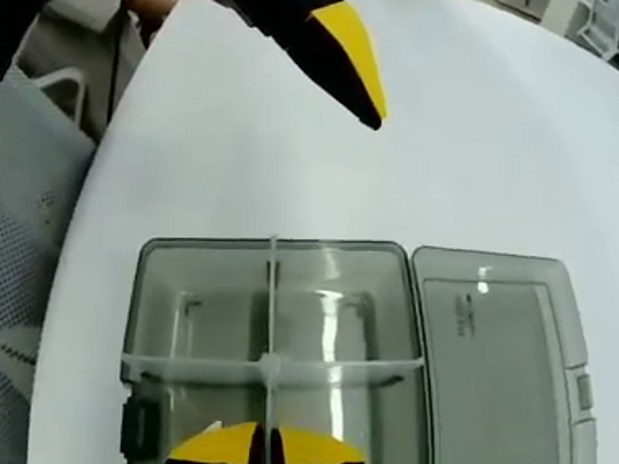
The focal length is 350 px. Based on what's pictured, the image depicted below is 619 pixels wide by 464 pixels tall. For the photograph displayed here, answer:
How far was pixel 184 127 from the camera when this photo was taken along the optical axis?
251mm

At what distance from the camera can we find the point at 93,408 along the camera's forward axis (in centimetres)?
13.7

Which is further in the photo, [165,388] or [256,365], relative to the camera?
[165,388]

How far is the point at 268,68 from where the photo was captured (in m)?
0.304

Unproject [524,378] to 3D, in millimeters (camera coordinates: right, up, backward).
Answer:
(115, -72, -146)

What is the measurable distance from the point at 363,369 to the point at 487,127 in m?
0.270

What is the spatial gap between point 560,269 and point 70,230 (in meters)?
0.315

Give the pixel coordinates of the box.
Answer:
[184, 312]

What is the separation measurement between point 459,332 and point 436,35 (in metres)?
0.413

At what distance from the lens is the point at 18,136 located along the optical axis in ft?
0.563

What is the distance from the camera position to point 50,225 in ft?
0.640

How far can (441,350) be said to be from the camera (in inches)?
5.75

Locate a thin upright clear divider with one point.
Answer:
[269, 299]

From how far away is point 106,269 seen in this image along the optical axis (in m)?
0.181

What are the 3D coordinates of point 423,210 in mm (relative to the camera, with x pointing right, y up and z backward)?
(76, 15, -225)

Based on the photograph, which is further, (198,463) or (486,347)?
(486,347)

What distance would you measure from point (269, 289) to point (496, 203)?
0.182 metres

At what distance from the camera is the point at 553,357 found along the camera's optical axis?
0.501 feet

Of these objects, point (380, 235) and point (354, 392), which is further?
point (380, 235)
